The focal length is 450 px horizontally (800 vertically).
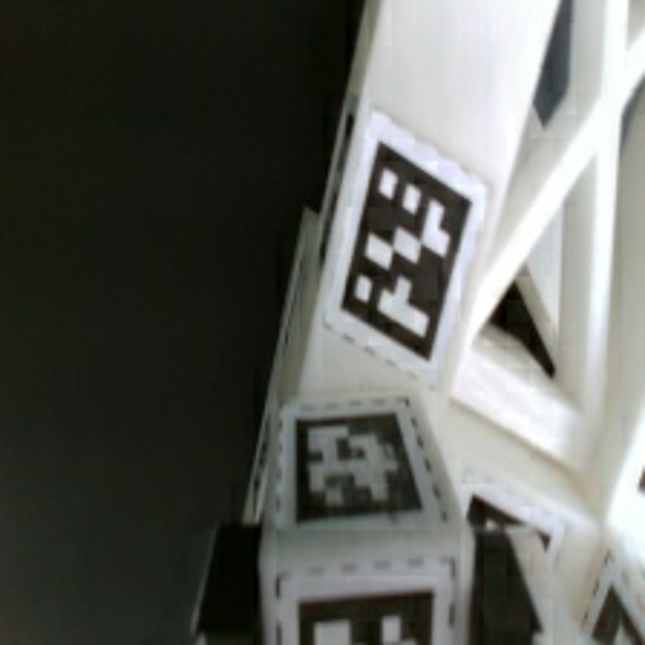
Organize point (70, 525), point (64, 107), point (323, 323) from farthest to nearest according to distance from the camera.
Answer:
point (70, 525)
point (64, 107)
point (323, 323)

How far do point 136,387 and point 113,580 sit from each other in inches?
2.15

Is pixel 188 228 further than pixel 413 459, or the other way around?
pixel 188 228

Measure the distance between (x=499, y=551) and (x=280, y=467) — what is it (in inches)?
1.41

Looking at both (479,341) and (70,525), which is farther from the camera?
(70,525)

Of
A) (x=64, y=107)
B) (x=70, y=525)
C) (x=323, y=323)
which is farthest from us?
(x=70, y=525)

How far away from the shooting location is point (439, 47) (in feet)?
0.292

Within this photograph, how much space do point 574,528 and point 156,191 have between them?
0.513ft

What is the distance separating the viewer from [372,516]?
6.8 cm

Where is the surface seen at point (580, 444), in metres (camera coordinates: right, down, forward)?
(0.059, 0.017, 0.106)

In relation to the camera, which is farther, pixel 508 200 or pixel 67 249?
pixel 67 249

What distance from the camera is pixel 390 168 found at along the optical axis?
0.304 ft

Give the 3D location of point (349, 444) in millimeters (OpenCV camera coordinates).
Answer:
(4, 13, 80)

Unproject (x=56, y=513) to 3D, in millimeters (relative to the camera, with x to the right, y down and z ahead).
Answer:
(-118, 48, 199)

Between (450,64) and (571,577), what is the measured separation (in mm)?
70

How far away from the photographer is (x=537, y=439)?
0.346ft

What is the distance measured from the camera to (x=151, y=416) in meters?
0.195

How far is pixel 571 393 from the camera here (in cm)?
10.8

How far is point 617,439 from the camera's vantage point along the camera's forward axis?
10.3 centimetres

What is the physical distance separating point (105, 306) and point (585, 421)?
0.564ft

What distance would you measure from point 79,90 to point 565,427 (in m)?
0.177

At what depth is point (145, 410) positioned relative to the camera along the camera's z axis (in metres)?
0.194

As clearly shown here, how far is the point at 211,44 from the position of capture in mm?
175
